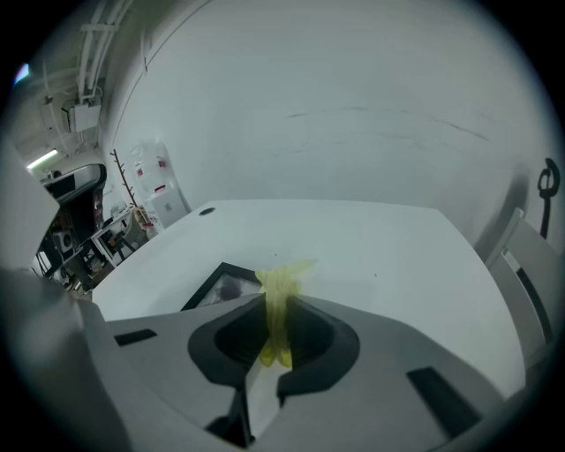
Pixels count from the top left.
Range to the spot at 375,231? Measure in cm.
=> 24.5 centimeters.
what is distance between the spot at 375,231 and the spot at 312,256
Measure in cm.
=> 15.1 centimeters.
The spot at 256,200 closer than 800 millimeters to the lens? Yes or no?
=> Yes.
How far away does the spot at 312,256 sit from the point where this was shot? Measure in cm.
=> 22.0 centimeters.
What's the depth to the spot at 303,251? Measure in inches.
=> 9.2 inches.
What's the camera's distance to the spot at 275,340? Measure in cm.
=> 9.6 centimeters.
